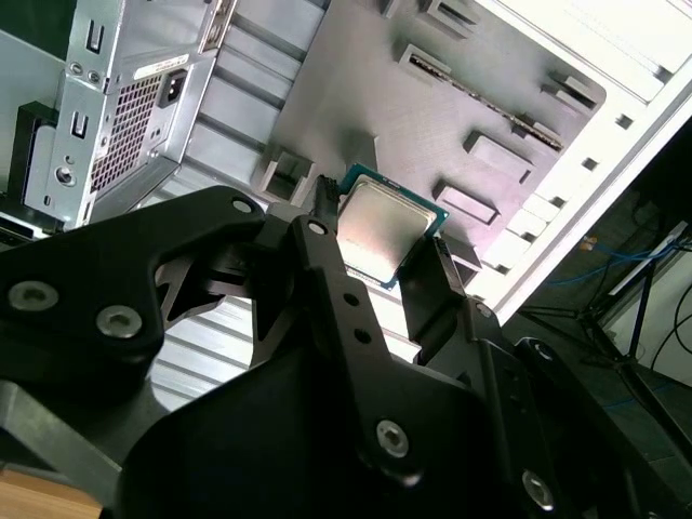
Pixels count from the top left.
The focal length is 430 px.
Q1. Which is the closer of the two, the cpu at (384, 231) or the grey holder plate at (368, 70)?
A. the cpu
B. the grey holder plate
A1. A

Q2. Using depth, how far is the grey holder plate at (368, 70) from the cpu at (384, 231)?
A. 45 millimeters
B. 209 millimeters
C. 97 millimeters
A2. B

Q3. Pixel (435, 400) — depth?
A. 161 millimeters
B. 82 millimeters
A3. B

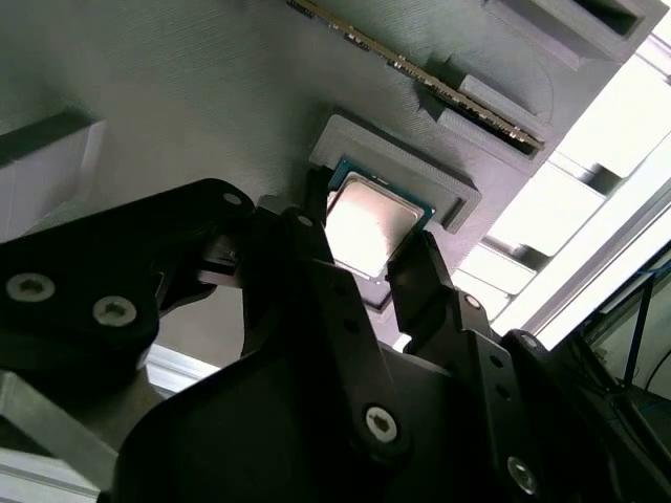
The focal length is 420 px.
Q4. Which is the closer of the two, pixel (456, 167) or pixel (520, 351)?
A. pixel (520, 351)
B. pixel (456, 167)
A4. A

Q5. Using depth, how far is the cpu at (367, 225) from pixel (389, 222), in millimetres?
A5. 8 millimeters

Q6. The cpu at (367, 225) — depth?
A. 256 millimeters
B. 145 millimeters
A6. B

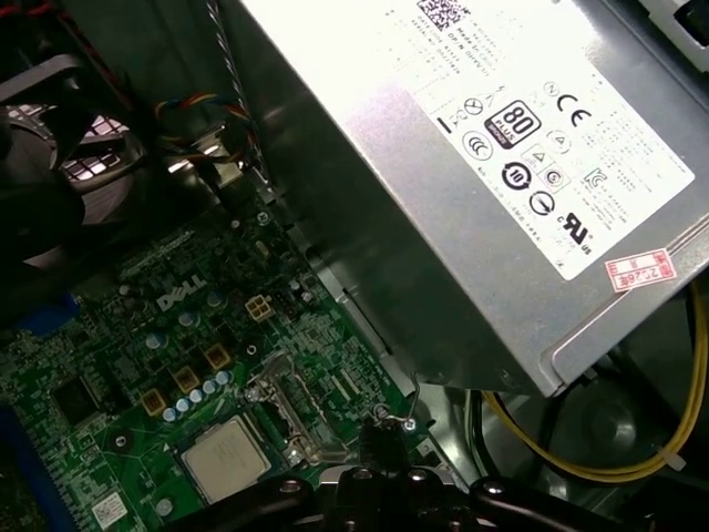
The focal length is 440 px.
Q7. Which is the closer of the two, the cpu at (225, 458) or pixel (542, 258)?
A. pixel (542, 258)
B. the cpu at (225, 458)
A7. A

Q8. Using depth, how far is pixel (672, 29) from the cpu at (225, 458)?
A. 541 millimeters
B. 349 millimeters
C. 145 millimeters
D. 225 millimeters
A8. D

Q9. Pixel (551, 327) — depth?
A. 53 millimeters
B. 91 millimeters
A9. B

